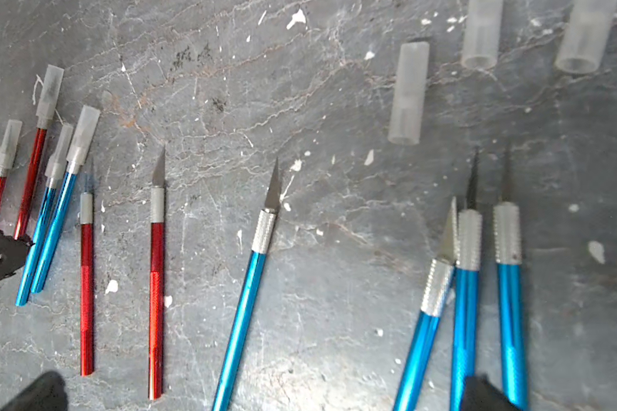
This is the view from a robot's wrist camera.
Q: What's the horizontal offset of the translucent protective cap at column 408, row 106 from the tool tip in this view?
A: right 2.2 inches
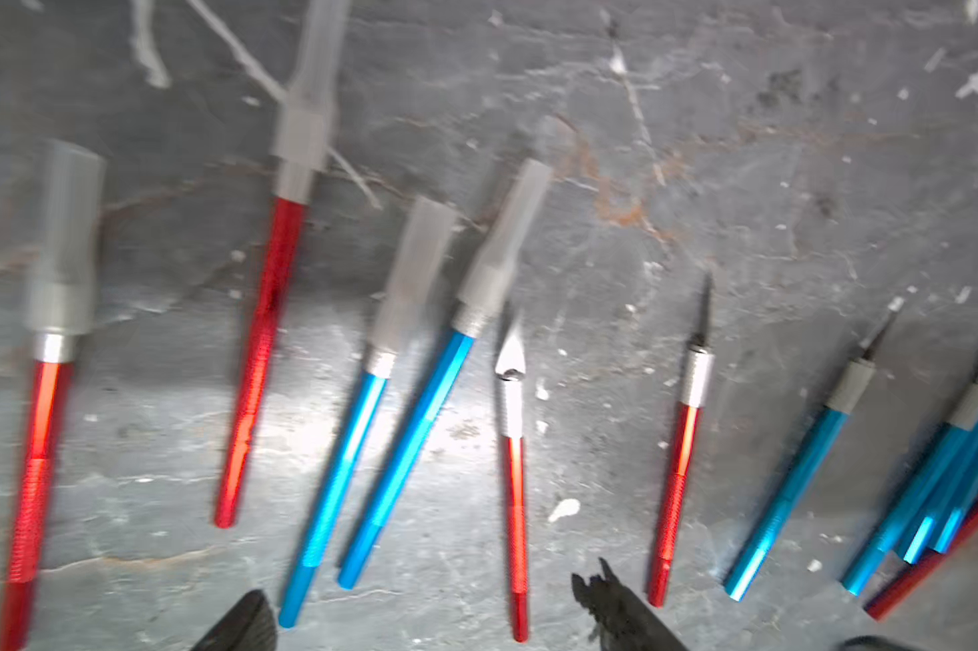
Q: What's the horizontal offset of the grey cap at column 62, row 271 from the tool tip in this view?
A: left 3.5 inches
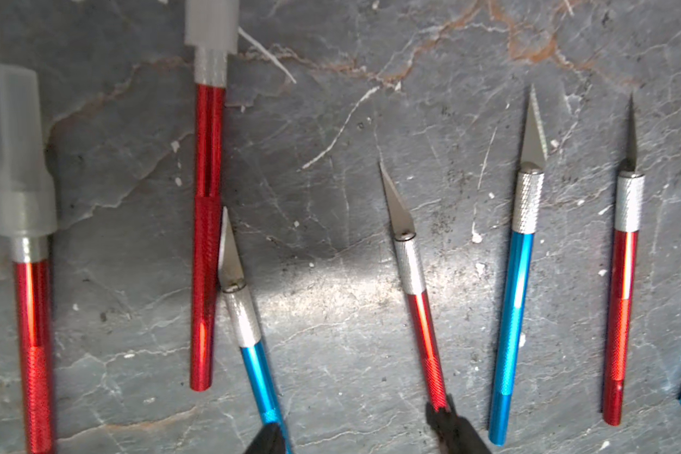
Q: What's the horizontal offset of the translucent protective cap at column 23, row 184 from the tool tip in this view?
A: left 3.4 inches
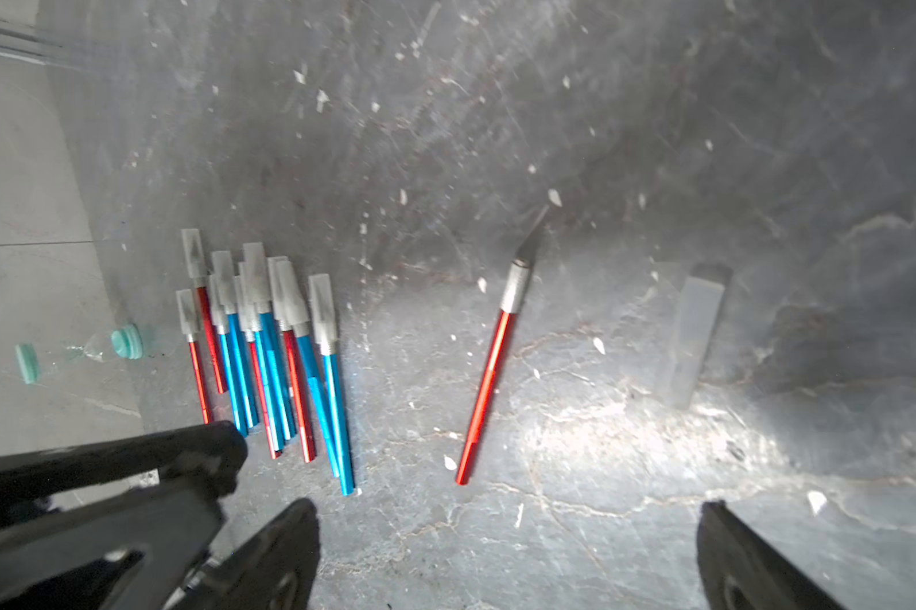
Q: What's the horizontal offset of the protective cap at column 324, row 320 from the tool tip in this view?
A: left 4.7 inches
